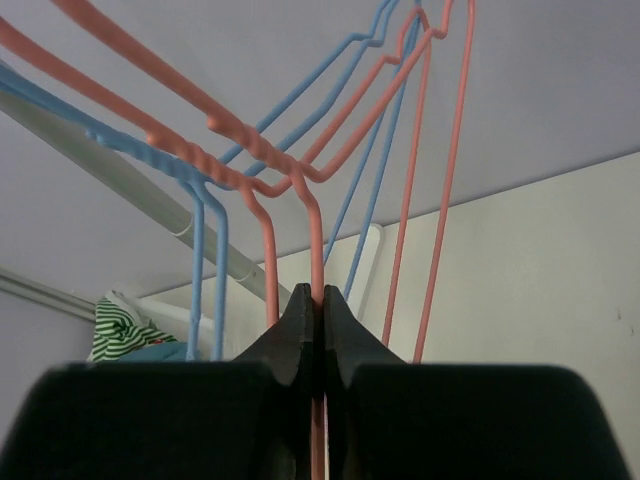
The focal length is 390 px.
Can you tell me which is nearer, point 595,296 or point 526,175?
point 595,296

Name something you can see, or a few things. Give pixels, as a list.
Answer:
- pink hanger (318, 250)

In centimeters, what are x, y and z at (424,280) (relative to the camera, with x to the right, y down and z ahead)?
(14.1, 5.1, 54.8)

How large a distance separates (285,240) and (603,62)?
467 millimetres

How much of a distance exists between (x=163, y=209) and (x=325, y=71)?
223mm

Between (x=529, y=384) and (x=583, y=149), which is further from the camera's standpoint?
(x=583, y=149)

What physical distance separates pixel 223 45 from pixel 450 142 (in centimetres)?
28.1

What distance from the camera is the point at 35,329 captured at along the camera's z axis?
74.0cm

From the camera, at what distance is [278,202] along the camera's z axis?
1.851 feet

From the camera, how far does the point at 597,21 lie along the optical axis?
0.36 meters

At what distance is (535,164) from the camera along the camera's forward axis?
52.0cm

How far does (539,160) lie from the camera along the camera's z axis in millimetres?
513

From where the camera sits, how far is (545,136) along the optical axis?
1.563 ft

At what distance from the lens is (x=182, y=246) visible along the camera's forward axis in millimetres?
649

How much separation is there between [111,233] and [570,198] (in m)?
0.67

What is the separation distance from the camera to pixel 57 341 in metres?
0.77

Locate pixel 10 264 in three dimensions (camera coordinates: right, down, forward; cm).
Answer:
(-54.6, 3.5, 67.4)

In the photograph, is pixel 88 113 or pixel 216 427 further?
pixel 88 113
